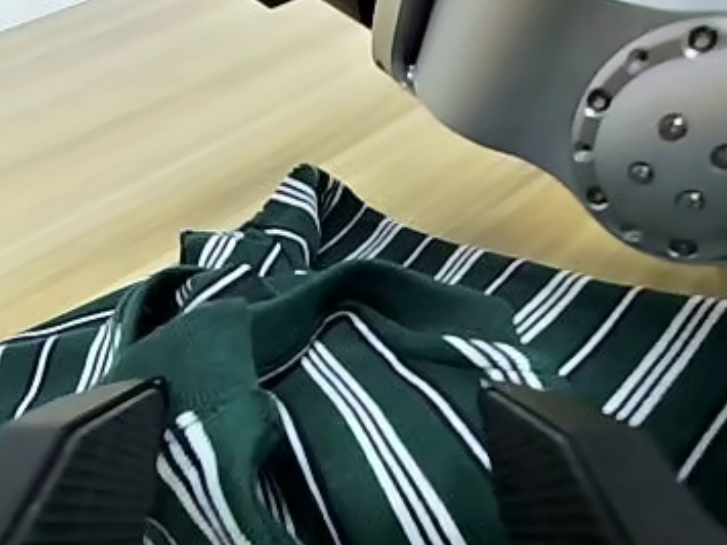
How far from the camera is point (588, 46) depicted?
14.6 centimetres

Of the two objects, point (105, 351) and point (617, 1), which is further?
point (105, 351)

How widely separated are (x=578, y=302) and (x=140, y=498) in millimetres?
141

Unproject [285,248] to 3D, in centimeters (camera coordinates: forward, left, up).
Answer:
(20.7, 2.6, 0.8)

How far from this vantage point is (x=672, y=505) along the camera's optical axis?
64mm

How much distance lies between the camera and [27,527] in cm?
5.6

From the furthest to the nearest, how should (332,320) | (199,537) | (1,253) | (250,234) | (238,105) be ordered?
(238,105), (1,253), (250,234), (332,320), (199,537)

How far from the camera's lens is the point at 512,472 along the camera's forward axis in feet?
0.29

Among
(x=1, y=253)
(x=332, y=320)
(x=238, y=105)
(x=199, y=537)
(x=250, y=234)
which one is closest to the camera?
(x=199, y=537)

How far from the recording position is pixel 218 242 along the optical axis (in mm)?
202

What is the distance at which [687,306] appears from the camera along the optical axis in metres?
0.18

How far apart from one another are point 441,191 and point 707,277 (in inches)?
4.26

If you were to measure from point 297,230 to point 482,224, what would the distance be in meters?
0.08

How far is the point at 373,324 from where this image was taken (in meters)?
0.16

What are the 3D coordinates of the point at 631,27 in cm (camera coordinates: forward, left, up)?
(14.0, -5.5, 5.0)

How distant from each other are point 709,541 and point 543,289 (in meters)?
0.14

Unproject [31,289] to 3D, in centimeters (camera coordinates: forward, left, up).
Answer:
(24.6, 13.8, -0.7)

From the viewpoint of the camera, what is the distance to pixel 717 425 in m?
0.15

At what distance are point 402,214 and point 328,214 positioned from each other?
0.03 metres

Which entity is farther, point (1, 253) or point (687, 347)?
point (1, 253)

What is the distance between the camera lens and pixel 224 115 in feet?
1.26

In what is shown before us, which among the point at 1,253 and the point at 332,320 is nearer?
the point at 332,320

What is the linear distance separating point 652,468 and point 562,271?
0.14m
